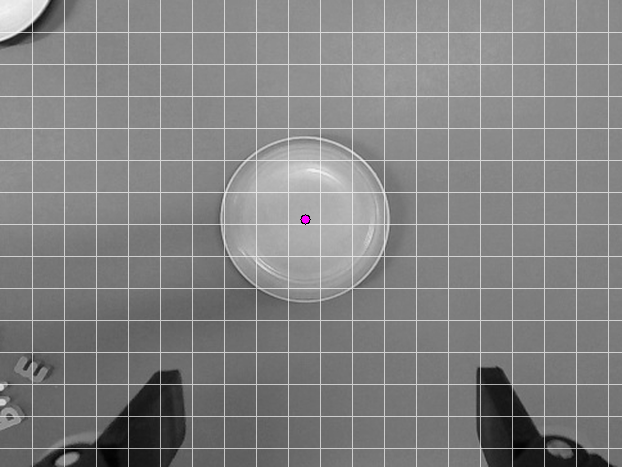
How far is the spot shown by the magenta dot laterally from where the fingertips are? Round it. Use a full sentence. For the fingers to line up with the spot shown by the magenta dot, the hand should shift 2 in to the left.
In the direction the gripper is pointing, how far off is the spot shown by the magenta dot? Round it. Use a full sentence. Along the gripper's pointing direction, the spot shown by the magenta dot lies ahead of the fingertips by 17 in.
